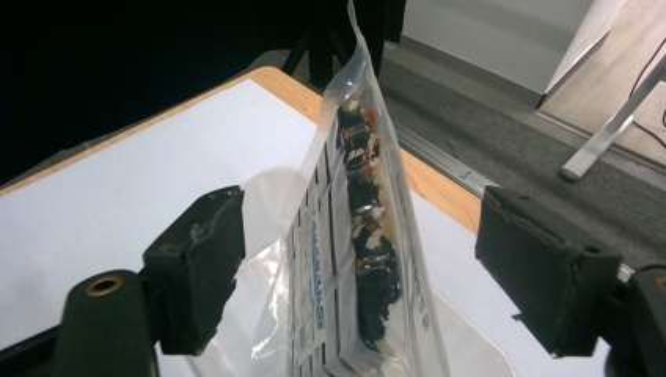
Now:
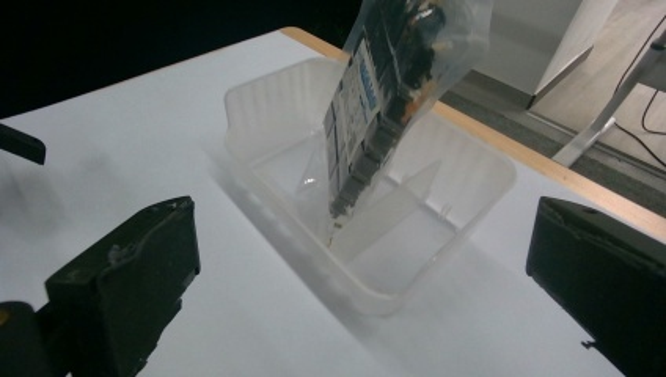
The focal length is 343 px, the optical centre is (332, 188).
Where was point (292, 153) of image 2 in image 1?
[255, 269]
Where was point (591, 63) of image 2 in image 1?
[606, 51]
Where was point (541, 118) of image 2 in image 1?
[551, 118]
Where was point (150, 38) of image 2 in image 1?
[130, 57]
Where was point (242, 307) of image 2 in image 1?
out of view
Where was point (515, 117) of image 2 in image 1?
[524, 118]
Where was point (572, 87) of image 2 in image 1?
[586, 80]
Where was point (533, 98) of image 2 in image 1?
[543, 97]
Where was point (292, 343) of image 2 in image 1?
out of view
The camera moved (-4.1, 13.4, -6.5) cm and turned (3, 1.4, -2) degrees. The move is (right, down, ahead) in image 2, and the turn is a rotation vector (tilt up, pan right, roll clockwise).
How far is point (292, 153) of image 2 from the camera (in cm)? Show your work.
In image 1: (255, 269)
Lens distortion: small
With the camera's turn undone = (255, 269) rotated by (-3, -1.4, 2) degrees = (242, 286)
Parallax in y = 286 - 153 = 133 px
Pixels from centre = 286 - 188 = 98 px
Depth = (focal length * move down - pixels from centre * move ahead) / parallax = (343 * 13.4 - 98 * (-6.5)) / 133 = (4596.2 - (-637)) / 133 = 5233.2 / 133 = 39.3 cm
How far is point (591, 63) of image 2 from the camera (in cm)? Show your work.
In image 1: (606, 51)
Lens distortion: small
With the camera's turn undone = (606, 51) rotated by (-3, -1.4, 2) degrees = (592, 83)
Parallax in y = 83 - 63 = 20 px
Pixels from centre = 83 - 188 = -105 px
Depth = (focal length * move down - pixels from centre * move ahead) / parallax = (343 * 13.4 - (-105) * (-6.5)) / 20 = (4596.2 - 682.5) / 20 = 3913.7 / 20 = 195.7 cm
